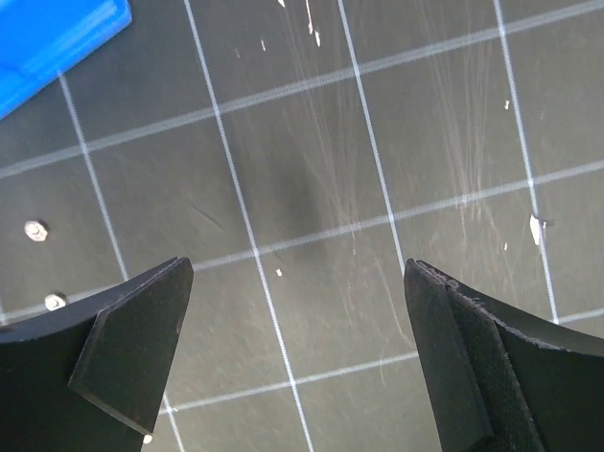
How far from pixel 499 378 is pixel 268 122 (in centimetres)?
23.2

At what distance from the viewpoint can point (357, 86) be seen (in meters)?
0.267

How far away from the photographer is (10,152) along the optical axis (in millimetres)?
282

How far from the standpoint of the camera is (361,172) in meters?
0.275

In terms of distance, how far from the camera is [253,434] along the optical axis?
0.305m

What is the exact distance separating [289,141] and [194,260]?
0.116m

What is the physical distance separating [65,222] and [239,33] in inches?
7.65

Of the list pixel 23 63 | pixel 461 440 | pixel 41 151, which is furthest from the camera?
pixel 41 151

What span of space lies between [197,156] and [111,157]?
0.066m

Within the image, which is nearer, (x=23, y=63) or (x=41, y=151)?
(x=23, y=63)

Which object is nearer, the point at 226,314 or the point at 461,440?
the point at 461,440

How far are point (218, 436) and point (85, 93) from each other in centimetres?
28.7

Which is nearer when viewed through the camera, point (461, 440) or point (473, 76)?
point (461, 440)

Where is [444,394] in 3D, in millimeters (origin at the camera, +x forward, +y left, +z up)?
(109, -42, -49)

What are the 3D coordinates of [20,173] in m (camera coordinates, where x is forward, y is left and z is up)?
(0.284, 0.215, 0.040)

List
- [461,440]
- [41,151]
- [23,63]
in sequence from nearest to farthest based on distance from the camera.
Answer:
1. [461,440]
2. [23,63]
3. [41,151]

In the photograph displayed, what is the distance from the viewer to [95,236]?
0.288 meters

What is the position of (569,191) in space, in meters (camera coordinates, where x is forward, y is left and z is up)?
(0.271, -0.195, 0.026)

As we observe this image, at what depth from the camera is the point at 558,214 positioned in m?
0.273

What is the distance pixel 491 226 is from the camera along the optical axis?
0.276 metres

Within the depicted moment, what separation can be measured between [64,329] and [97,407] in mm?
23

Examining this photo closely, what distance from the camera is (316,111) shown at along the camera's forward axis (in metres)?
0.270

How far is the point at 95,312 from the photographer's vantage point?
0.088 metres
